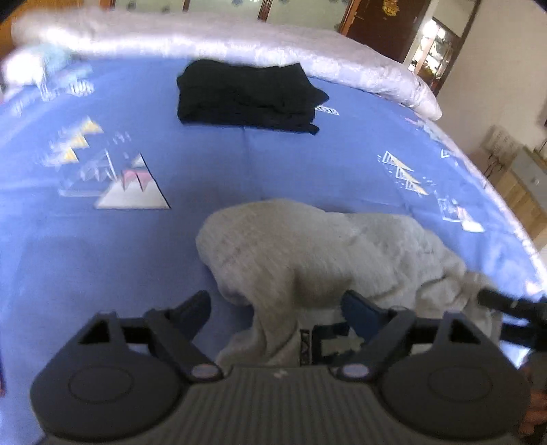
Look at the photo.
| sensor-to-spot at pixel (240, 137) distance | 36 centimeters. |
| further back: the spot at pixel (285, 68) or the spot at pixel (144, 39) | The spot at pixel (144, 39). |
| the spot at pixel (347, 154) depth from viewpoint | 41 centimeters. |
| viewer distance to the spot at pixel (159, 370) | 5 centimeters. |
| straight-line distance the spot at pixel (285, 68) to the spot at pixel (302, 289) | 44 centimeters. |
